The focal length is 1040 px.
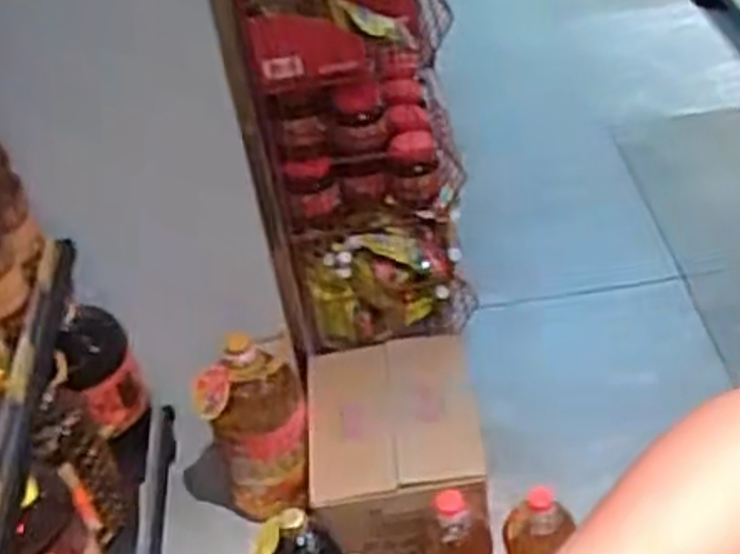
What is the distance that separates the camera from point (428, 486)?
1.574 metres

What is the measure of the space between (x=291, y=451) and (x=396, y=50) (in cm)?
66.2

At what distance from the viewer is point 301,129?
155.0 centimetres

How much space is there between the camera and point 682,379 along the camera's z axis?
6.355ft

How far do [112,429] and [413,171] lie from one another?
621 mm

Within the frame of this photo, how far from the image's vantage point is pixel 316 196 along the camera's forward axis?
64.84 inches

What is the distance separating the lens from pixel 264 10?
142.7 cm

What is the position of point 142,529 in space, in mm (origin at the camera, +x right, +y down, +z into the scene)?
(-341, 381, 1585)

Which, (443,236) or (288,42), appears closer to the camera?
(288,42)

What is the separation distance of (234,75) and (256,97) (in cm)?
4.7

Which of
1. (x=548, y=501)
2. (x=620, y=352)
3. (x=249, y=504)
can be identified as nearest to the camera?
(x=548, y=501)

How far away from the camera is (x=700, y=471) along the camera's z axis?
35.7 cm

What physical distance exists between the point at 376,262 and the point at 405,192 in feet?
0.479

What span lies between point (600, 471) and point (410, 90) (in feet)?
2.412

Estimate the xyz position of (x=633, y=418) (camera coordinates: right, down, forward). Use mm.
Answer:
(475, 255, 1840)

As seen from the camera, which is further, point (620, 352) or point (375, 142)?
point (620, 352)

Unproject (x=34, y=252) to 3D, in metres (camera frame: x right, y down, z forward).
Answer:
(-0.457, -0.033, 1.450)

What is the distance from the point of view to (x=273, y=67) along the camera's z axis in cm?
148.5

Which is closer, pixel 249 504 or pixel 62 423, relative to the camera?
pixel 62 423

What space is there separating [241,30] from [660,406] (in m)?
1.012

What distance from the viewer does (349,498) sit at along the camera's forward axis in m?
1.555

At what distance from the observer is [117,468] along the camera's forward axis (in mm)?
1656

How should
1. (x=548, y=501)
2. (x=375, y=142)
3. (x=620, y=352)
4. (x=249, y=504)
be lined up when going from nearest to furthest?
(x=548, y=501), (x=375, y=142), (x=249, y=504), (x=620, y=352)
